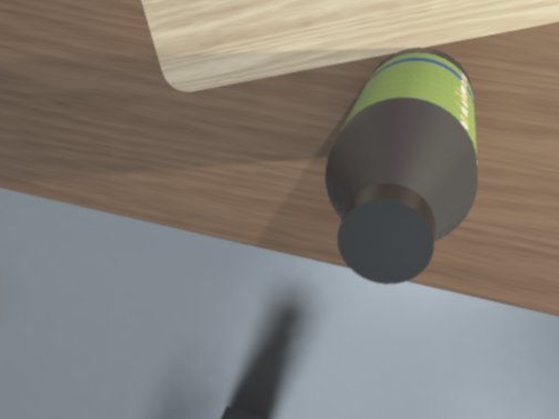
From the camera's viewpoint, the farther of pixel (335, 271) and the bottle seen at (403, 165) is pixel (335, 271).
In terms of distance to the camera, between pixel (189, 107) and pixel (110, 237) the larger belongs to pixel (110, 237).
From the viewpoint of this photo, pixel (86, 172) is 42.5 cm away.
Pixel (158, 118) appears at a camera distance of 39.4 cm.
Measured from the camera, pixel (165, 183) is 41.3 cm away.
Pixel (76, 307) appears at a camera distance of 157.8 cm.
The direct distance between the bottle seen at (403, 165) and pixel (76, 307) works out to 149.3 cm.
